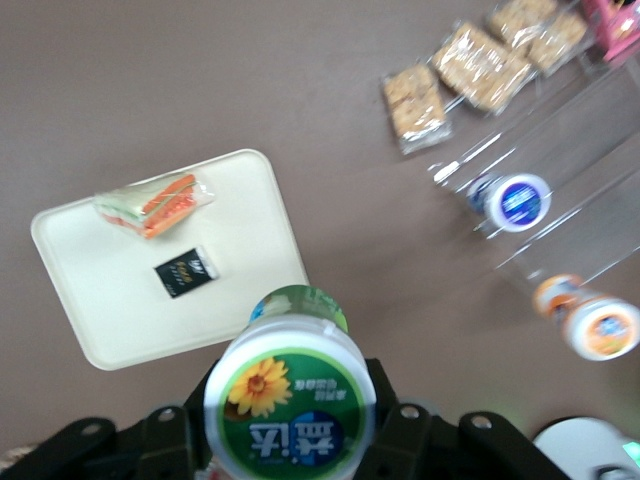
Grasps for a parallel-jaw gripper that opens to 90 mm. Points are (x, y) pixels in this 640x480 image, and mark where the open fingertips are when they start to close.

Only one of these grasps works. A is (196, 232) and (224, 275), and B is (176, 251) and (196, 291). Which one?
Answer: B

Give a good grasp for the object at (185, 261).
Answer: [[177, 248], [201, 291]]

